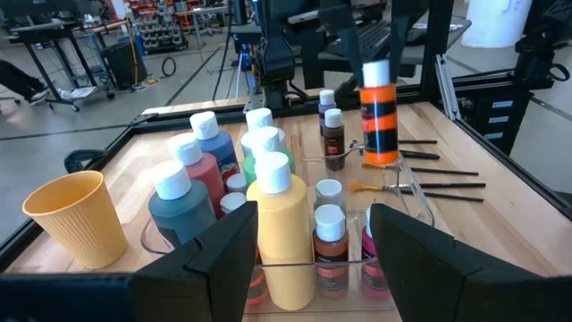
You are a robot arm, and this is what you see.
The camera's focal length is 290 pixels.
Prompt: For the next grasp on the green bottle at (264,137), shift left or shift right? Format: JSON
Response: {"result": "left"}

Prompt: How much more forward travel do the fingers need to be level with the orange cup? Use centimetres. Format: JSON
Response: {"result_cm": 18.3}

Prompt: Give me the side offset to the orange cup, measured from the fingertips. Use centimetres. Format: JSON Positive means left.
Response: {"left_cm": 23.6}

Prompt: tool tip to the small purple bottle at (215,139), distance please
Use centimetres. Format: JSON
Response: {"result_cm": 23.2}

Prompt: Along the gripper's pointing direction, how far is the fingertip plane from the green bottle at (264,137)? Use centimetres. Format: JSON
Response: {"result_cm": 15.5}

